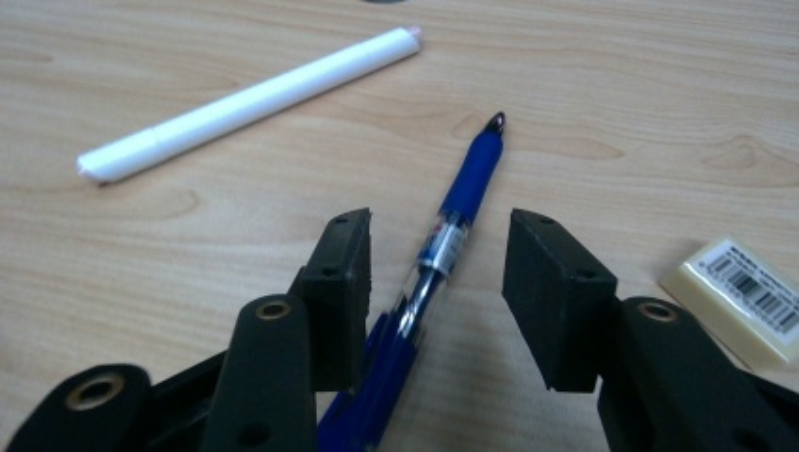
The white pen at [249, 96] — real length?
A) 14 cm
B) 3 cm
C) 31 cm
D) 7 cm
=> A
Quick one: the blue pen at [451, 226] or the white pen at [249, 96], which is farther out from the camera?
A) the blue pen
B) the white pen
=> B
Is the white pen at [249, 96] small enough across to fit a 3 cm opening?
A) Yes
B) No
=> A
